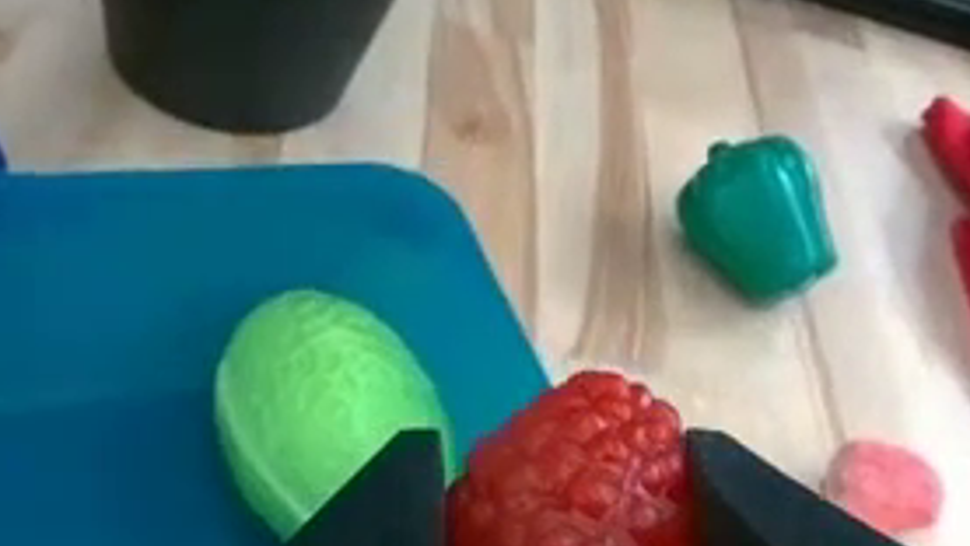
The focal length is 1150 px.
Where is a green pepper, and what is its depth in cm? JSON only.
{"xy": [754, 218], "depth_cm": 36.7}
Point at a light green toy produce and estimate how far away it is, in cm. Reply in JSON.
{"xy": [316, 404], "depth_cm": 24.3}
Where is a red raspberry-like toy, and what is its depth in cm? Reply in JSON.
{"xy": [569, 530], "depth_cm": 9.5}
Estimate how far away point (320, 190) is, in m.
0.267
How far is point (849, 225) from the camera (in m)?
0.437
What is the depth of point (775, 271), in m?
0.369
